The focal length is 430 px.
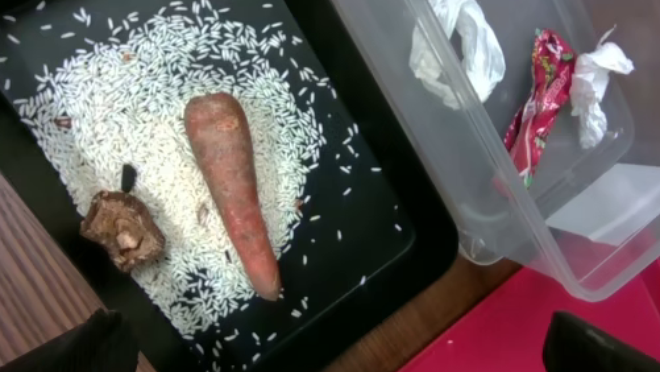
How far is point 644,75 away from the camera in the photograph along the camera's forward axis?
0.301m

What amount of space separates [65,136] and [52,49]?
1.89 inches

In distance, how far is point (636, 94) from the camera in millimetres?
315

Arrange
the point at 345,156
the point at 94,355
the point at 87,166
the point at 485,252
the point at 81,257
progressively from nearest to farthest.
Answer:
1. the point at 94,355
2. the point at 81,257
3. the point at 87,166
4. the point at 345,156
5. the point at 485,252

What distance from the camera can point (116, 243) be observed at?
0.230m

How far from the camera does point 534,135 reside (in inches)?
11.97

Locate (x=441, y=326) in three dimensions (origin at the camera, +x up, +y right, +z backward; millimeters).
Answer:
(-104, 83, -315)

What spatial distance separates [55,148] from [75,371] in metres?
0.201

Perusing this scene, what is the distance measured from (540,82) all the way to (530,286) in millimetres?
156

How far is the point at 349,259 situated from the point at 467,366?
0.417 feet

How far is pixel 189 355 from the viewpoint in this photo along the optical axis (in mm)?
261

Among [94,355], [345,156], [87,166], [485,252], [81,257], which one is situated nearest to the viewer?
[94,355]

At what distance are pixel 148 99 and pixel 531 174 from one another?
25.7cm

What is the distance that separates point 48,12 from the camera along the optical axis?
0.235 metres

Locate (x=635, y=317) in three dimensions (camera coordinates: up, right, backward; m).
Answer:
(-0.114, 0.266, -0.362)

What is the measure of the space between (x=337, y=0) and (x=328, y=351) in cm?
20.4

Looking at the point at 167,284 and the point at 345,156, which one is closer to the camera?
the point at 167,284

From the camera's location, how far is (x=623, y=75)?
1.036ft

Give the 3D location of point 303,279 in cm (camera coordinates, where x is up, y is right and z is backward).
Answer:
(-6.1, -1.7, -28.1)

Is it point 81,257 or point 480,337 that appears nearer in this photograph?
point 81,257

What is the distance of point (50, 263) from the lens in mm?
243

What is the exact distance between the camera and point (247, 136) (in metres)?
0.240

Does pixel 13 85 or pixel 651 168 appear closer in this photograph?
pixel 13 85
